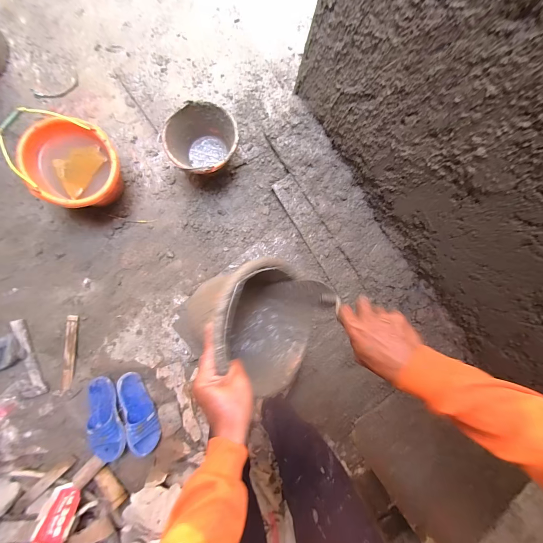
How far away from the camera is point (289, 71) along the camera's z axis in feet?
3.401

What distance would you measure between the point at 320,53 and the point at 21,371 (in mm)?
1466

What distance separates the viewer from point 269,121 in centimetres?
95.3

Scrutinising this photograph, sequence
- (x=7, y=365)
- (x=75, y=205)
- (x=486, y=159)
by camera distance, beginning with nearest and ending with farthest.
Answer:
1. (x=486, y=159)
2. (x=75, y=205)
3. (x=7, y=365)

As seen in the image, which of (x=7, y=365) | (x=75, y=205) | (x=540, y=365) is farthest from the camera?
(x=7, y=365)

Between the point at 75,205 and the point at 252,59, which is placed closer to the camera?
the point at 75,205

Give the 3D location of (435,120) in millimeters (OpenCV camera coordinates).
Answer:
(354, -326, 553)

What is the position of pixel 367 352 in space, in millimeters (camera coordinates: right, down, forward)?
(131, 111, 348)

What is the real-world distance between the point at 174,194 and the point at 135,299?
43.9 cm

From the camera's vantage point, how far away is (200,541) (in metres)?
0.257

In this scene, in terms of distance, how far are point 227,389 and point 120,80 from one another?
120.7 centimetres

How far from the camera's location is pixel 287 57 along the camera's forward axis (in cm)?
104.3

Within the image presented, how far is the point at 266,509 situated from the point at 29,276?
1.221 meters

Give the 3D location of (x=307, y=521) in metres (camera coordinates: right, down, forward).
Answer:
(0.071, 0.490, 0.501)

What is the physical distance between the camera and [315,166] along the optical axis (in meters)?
0.954

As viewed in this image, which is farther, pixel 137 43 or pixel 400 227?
pixel 137 43

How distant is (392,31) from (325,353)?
3.185 feet

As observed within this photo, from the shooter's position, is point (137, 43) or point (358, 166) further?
point (137, 43)

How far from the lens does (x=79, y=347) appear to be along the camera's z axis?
961 mm

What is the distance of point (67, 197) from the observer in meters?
0.861

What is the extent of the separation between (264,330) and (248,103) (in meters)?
0.883

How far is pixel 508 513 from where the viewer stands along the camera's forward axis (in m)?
0.952

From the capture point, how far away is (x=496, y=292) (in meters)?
0.685
